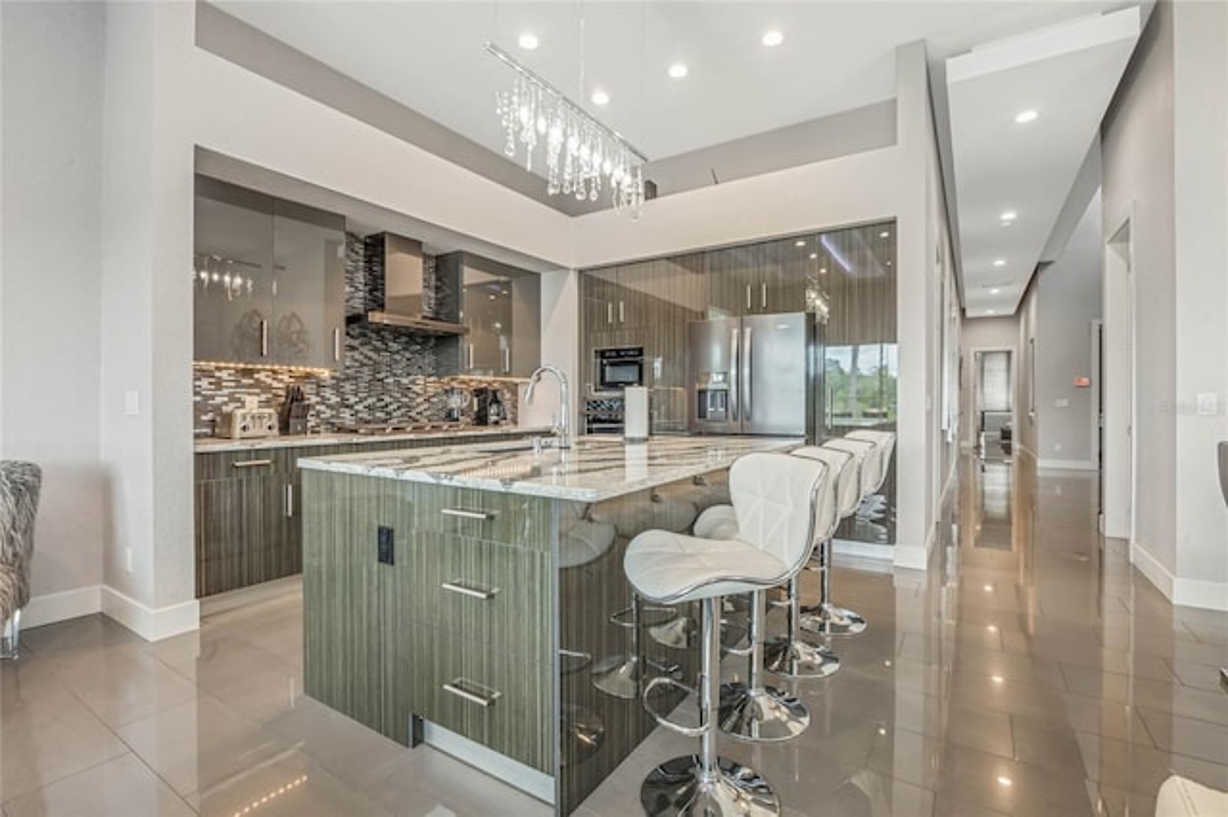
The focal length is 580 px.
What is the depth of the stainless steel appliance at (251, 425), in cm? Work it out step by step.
Opposite edges: (216, 424), (278, 422)
Physical span ≈ 40.0 cm
Apparent span = √((278 - 216)² + (424 - 422)²) = 62 px
Distance = focal length · physical span / apparent span = 580 · 40.0 / 62 = 374.2 cm
